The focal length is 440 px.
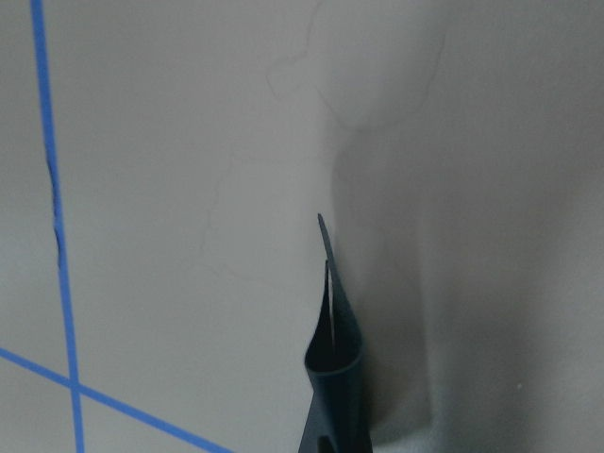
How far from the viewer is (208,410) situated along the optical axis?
0.940 feet

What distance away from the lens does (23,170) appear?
296 mm

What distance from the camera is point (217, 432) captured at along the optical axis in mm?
288

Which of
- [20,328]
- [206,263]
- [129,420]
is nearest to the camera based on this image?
[206,263]

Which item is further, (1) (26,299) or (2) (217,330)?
(1) (26,299)

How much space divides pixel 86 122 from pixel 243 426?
0.691ft

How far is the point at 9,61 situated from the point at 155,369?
0.726 ft

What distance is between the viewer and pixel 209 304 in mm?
259

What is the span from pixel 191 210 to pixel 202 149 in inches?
1.45

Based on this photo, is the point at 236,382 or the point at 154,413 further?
the point at 154,413

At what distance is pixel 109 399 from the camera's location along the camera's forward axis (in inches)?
12.94

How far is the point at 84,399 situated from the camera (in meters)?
0.34

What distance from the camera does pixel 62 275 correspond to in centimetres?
31.3

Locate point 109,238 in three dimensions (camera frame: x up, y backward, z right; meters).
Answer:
(-0.009, -0.281, -0.125)

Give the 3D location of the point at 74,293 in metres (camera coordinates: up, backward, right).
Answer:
(-0.049, -0.314, -0.165)

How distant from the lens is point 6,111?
28.7cm

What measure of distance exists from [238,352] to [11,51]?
23.6 cm

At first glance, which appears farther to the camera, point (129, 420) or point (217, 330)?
point (129, 420)

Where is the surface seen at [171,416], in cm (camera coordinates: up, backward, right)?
(-13.5, -30.5, -9.2)

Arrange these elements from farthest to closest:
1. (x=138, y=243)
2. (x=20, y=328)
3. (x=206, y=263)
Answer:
(x=20, y=328)
(x=138, y=243)
(x=206, y=263)

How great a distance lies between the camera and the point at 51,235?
0.30 m

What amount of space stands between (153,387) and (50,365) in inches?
4.34

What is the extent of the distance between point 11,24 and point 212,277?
0.661 ft
